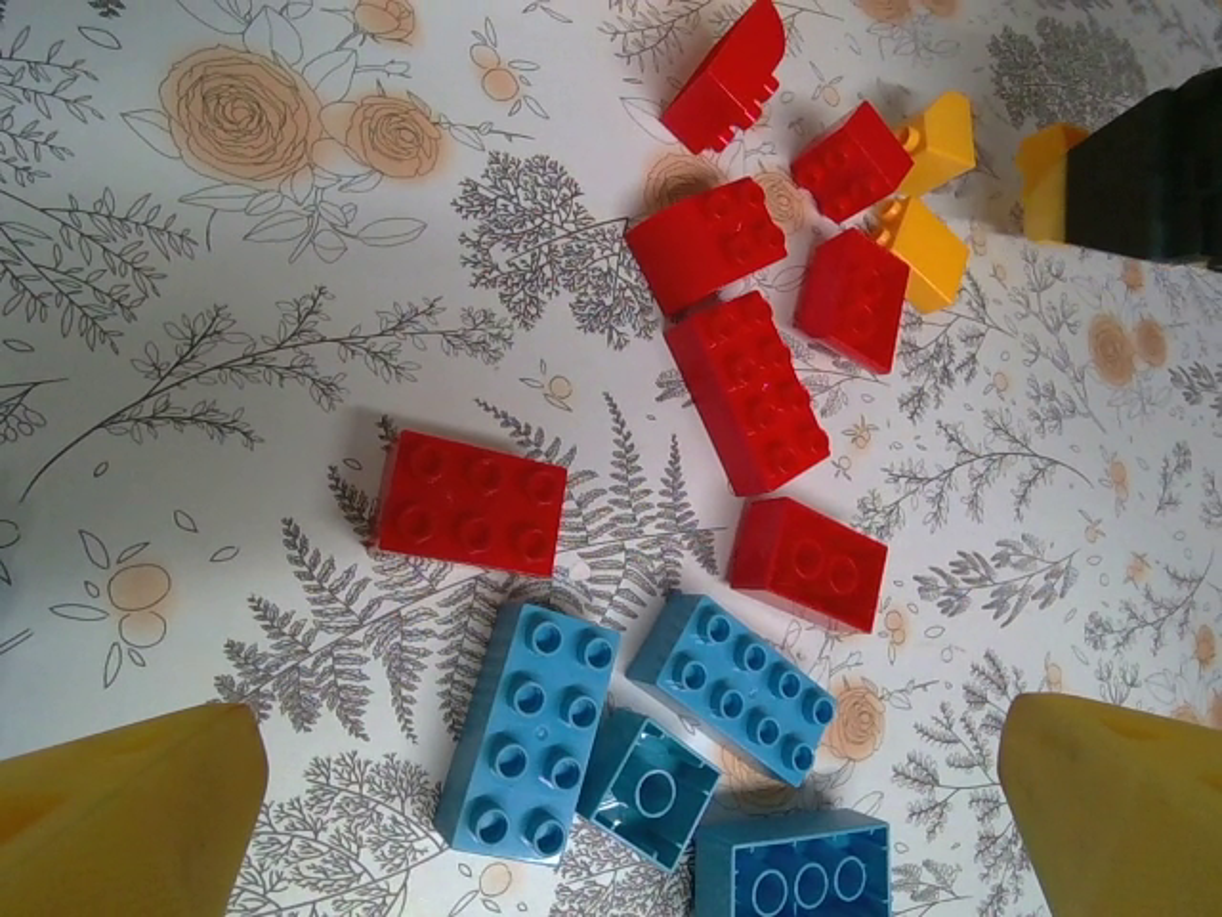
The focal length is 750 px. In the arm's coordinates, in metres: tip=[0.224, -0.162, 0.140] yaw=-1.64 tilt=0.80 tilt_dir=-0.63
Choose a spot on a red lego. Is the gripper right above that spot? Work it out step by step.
Red lego: pixel (464, 505)
Going straight down, the gripper lands at: (409, 668)
Offset right in the picture ~ 0.009 m
Offset up in the picture ~ 0.043 m
Picture right, in the arm's axes = (cos(yaw), sin(yaw)) = (cos(-1.64), sin(-1.64)) = (-0.069, -0.998)
Picture up, in the arm's axes = (-sin(yaw), cos(yaw)) = (0.998, -0.069)
Move = offset right * picture right + offset up * picture up = 0.009 * (-0.069, -0.998) + 0.043 * (0.998, -0.069) = (0.042, -0.012) m
Target = tip + move = (0.224, -0.162) + (0.042, -0.012) = (0.266, -0.174) m
Distance to move = sqrt(0.042**2 + (-0.012)**2) = 0.044 m
Lined up (within 0.02 m)? 0.044 >= 0.02, so no
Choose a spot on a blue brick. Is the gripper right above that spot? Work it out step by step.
Blue brick: pixel (516, 774)
Going straight down, the gripper lands at: (409, 668)
Offset right in the picture ~ 0.024 m
Offset up in the picture ~ -0.025 m
Picture right, in the arm's axes = (cos(yaw), sin(yaw)) = (cos(-1.64), sin(-1.64)) = (-0.069, -0.998)
Picture up, in the arm's axes = (-sin(yaw), cos(yaw)) = (0.998, -0.069)
Move = offset right * picture right + offset up * picture up = 0.024 * (-0.069, -0.998) + (-0.025) * (0.998, -0.069) = (-0.027, -0.022) m
Target = tip + move = (0.224, -0.162) + (-0.027, -0.022) = (0.197, -0.184) m
Distance to move = sqrt((-0.027)**2 + (-0.022)**2) = 0.035 m
Lined up (within 0.02 m)? 0.035 >= 0.02, so no
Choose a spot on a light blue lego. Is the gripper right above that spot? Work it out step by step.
Light blue lego: pixel (799, 864)
Going straight down, the gripper lands at: (409, 668)
Offset right in the picture ~ 0.116 m
Offset up in the picture ~ -0.062 m
Picture right, in the arm's axes = (cos(yaw), sin(yaw)) = (cos(-1.64), sin(-1.64)) = (-0.069, -0.998)
Picture up, in the arm's axes = (-sin(yaw), cos(yaw)) = (0.998, -0.069)
Move = offset right * picture right + offset up * picture up = 0.116 * (-0.069, -0.998) + (-0.062) * (0.998, -0.069) = (-0.070, -0.111) m
Target = tip + move = (0.224, -0.162) + (-0.070, -0.111) = (0.154, -0.273) m
Distance to move = sqrt((-0.070)**2 + (-0.111)**2) = 0.131 m
Lined up (within 0.02 m)? 0.131 >= 0.02, so no
